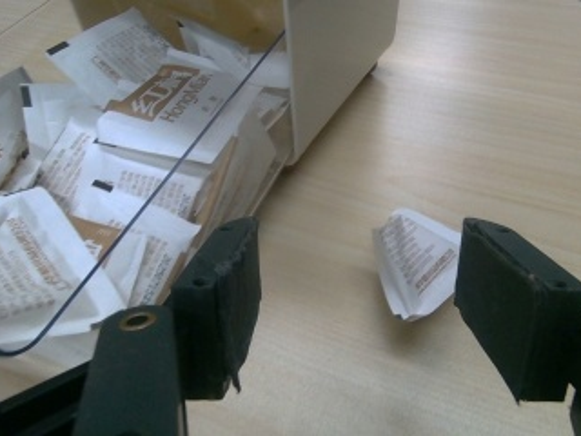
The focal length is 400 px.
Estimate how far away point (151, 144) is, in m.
0.148
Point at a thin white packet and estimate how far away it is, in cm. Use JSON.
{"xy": [17, 260], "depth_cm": 12.4}
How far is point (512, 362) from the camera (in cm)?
7.7
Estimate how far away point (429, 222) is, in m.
0.190
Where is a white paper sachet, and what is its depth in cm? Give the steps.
Pixel: (109, 59)
Opposite edges: (73, 79), (160, 35)
Apparent size = √((160 - 73)² + (79 - 35)²) = 97 px
Actual size ≈ 4.5 cm
Distance = focal length · actual size / apparent size = 400 · 4.5 / 97 = 18.6 cm
